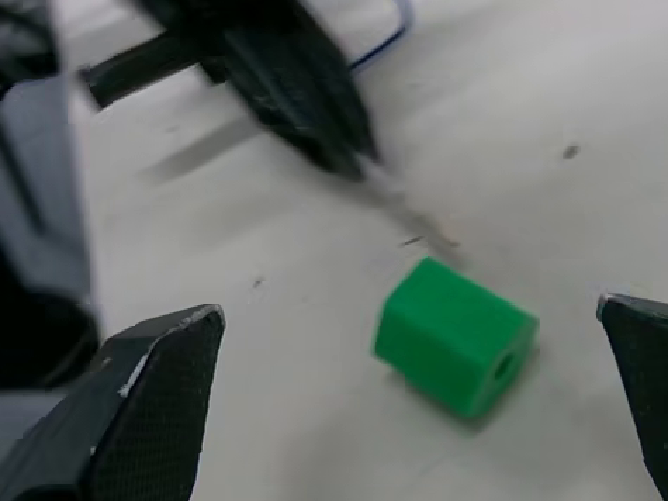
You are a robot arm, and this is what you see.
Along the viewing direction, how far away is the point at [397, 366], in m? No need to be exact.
0.13m.
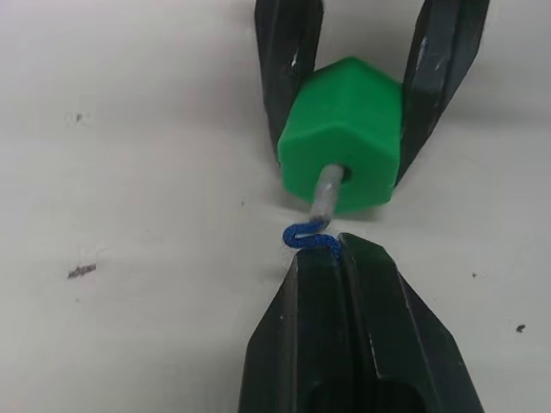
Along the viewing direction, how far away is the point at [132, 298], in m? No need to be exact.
0.10m.
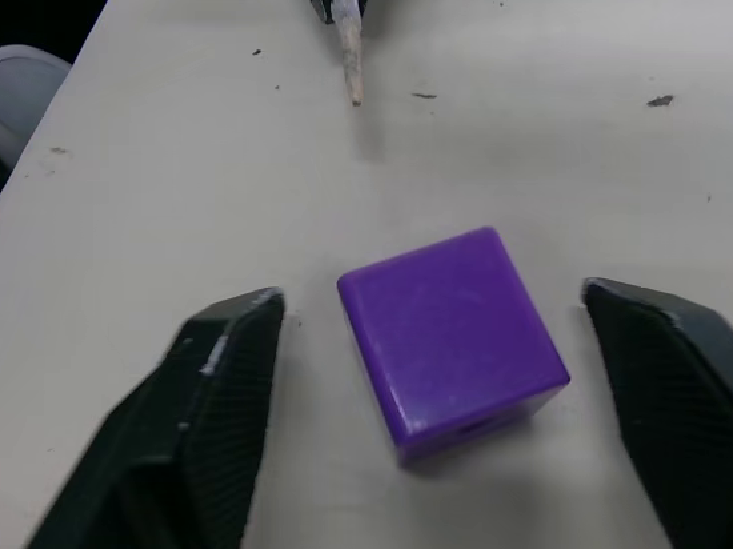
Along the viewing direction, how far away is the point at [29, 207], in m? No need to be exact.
0.12m.
